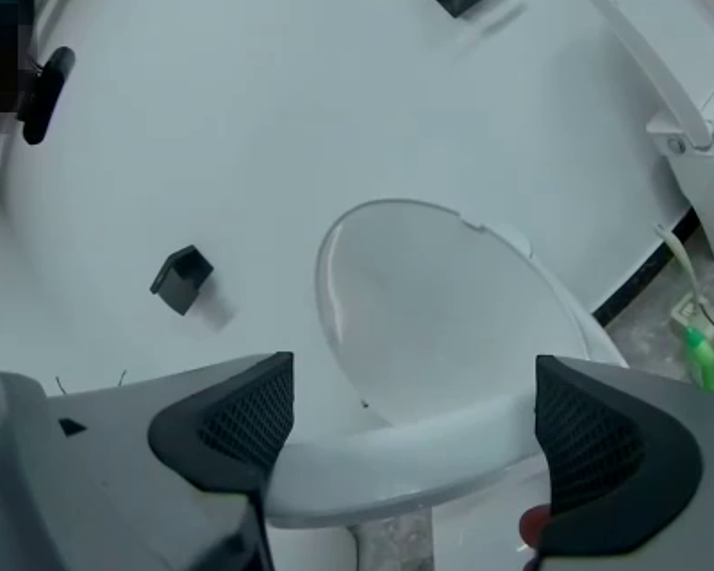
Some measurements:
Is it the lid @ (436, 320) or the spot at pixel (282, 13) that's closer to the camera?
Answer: lid @ (436, 320)
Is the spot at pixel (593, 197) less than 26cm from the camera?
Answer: No.
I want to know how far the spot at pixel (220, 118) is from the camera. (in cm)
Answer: 61.4
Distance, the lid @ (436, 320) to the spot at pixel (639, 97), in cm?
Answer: 84.6
